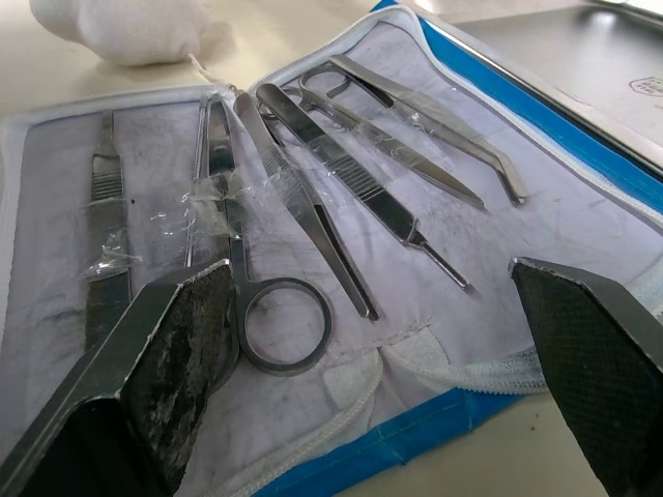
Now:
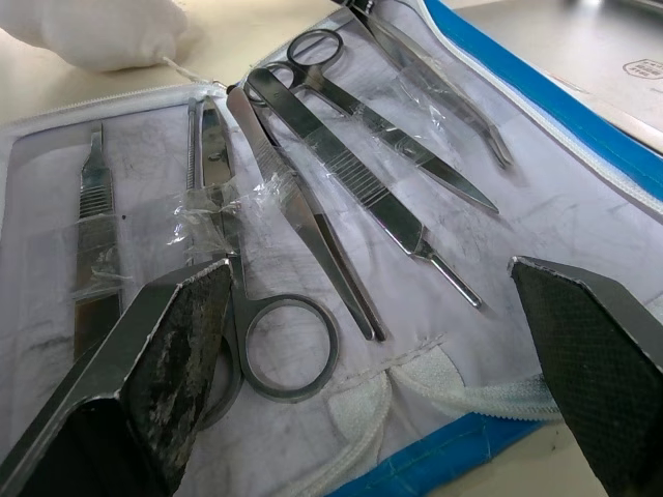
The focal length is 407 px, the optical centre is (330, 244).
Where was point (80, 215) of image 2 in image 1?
[91, 198]
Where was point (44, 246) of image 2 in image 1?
[61, 226]
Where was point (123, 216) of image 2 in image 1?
[132, 201]
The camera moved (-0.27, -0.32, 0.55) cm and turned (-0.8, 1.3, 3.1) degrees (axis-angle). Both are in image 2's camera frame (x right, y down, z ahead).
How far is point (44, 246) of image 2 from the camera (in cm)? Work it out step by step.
In image 1: (61, 226)
Lens distortion: small
With the camera's turn undone = (61, 226) rotated by (0.8, -1.3, -3.1) degrees = (47, 235)
Disparity in y = 235 - 246 = -11 px
Pixels from centre = 235 - 244 = -9 px
Depth = (focal length · move down - pixels from centre · move ahead) / disparity = (407 · (-0.32) - (-9) · 0.55) / (-11) = (-130.24 - (-4.95)) / (-11) = -125.29 / (-11) = 11.4 cm
